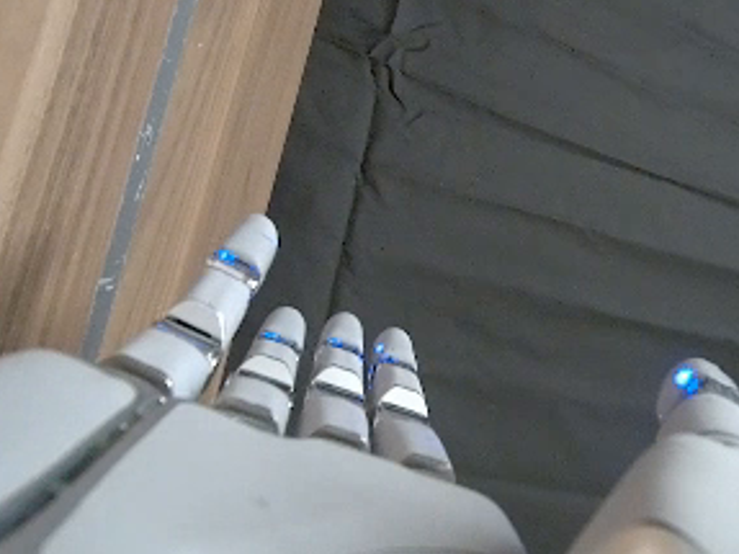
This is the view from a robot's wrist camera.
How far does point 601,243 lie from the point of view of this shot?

The depth is 65.9 cm.

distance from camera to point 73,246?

Roughly 22.8 cm from the viewpoint.

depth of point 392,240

63.6 cm, roughly.

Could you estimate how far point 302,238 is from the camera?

The depth is 61.9 cm.

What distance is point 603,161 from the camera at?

I'd say 66.6 cm.

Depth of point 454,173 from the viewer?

Estimated at 64.7 cm.

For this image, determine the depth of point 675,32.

I'd say 68.4 cm.

